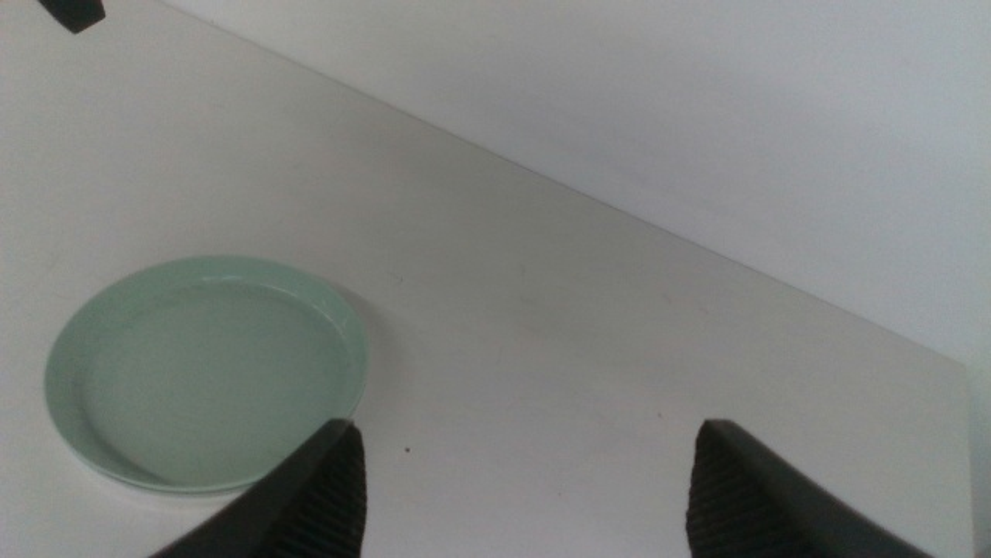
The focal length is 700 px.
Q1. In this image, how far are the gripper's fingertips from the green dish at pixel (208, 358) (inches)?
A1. 15.7

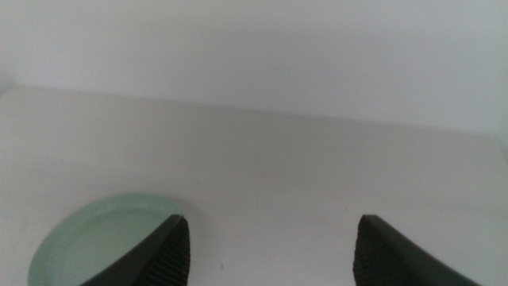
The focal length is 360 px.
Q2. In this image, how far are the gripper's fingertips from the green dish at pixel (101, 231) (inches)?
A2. 16.7

